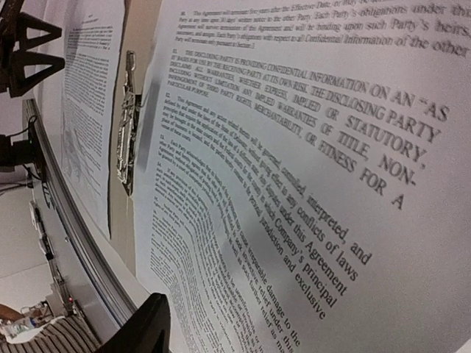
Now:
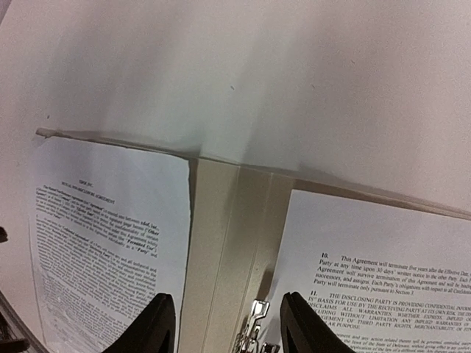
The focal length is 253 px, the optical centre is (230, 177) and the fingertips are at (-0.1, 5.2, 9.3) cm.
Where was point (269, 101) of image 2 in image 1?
out of view
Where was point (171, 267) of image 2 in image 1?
[114, 54]
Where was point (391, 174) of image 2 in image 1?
out of view
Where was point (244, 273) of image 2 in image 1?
[143, 41]
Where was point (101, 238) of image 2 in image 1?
[90, 49]
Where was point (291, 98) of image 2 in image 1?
out of view
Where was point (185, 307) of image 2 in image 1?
[116, 85]
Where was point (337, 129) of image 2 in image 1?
out of view
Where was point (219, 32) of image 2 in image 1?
out of view
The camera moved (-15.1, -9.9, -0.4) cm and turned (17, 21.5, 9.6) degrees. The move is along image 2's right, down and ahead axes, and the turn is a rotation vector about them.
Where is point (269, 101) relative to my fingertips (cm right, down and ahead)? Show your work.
Same point in image 1: out of view, so can't triangulate
Depth by eye ≈ 14.8 cm
Right of the camera ≈ 2.4 cm
Down from the camera ≈ -4.6 cm
From the fingertips = (right, down, depth) - fingertips = (2.4, -4.6, 14.8) - (-0.1, 5.2, 9.3) = (2.5, -9.8, 5.5) cm
Would closing now pinch that exact spot? no
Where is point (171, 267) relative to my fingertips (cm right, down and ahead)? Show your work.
Same point in image 1: (114, 54)
Lens distortion: too large to triangulate
Depth by eye ≈ 17.0 cm
Right of the camera ≈ -4.2 cm
Down from the camera ≈ 6.5 cm
From the fingertips = (right, down, depth) - fingertips = (-4.2, 6.5, 17.0) - (-0.1, 5.2, 9.3) = (-4.1, 1.3, 7.7) cm
Would closing now pinch that exact spot? no
